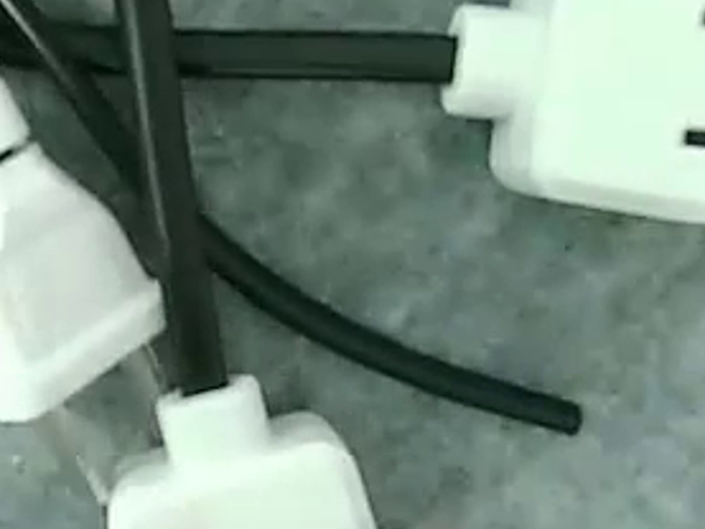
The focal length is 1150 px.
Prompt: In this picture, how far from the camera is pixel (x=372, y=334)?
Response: 13.9 cm.

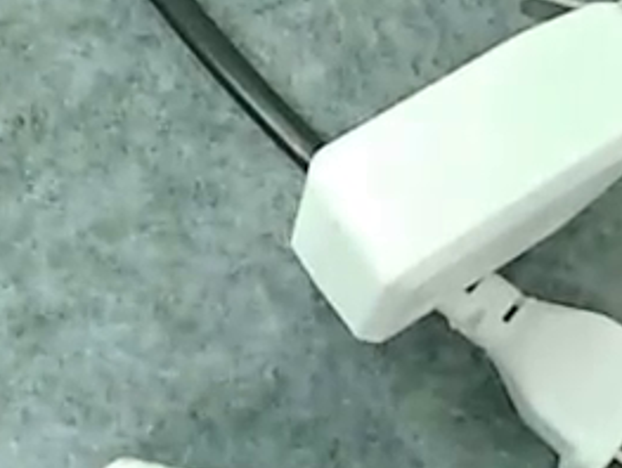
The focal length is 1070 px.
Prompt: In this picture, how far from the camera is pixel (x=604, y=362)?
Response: 15.6 cm.

